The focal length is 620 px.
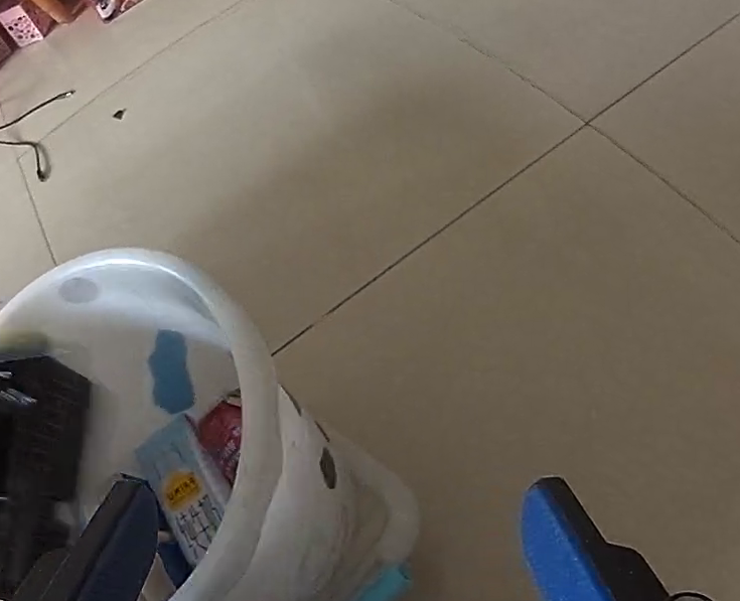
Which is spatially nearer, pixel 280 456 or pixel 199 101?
pixel 280 456

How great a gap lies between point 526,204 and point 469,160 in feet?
0.282

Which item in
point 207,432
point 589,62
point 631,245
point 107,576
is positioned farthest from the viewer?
point 589,62

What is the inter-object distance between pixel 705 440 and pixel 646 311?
0.131 m

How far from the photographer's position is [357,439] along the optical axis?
536mm

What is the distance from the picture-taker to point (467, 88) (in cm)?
71.5

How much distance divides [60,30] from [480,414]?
109.2 cm

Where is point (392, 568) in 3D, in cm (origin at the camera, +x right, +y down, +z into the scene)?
(1.5, 16.5, 35.8)

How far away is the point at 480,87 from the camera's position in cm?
71.3

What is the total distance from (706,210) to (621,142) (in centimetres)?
12.2

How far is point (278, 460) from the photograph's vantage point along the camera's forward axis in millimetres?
219

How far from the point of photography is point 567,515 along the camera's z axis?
97 mm

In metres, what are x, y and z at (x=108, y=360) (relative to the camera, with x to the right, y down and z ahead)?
(-0.150, 0.034, 0.333)

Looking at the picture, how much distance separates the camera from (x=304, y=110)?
0.754 metres

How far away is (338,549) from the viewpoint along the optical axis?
0.354m

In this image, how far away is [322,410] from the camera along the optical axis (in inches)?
21.89

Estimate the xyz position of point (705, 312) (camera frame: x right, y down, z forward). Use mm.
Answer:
(314, 8, 521)

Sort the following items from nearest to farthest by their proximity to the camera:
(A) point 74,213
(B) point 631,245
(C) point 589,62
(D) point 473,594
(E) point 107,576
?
(E) point 107,576, (D) point 473,594, (B) point 631,245, (C) point 589,62, (A) point 74,213

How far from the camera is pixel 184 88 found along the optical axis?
2.749 feet

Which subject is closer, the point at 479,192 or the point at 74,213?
the point at 479,192

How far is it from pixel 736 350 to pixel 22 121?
1.079 m

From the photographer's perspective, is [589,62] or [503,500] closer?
[503,500]

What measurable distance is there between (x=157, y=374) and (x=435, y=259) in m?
0.321
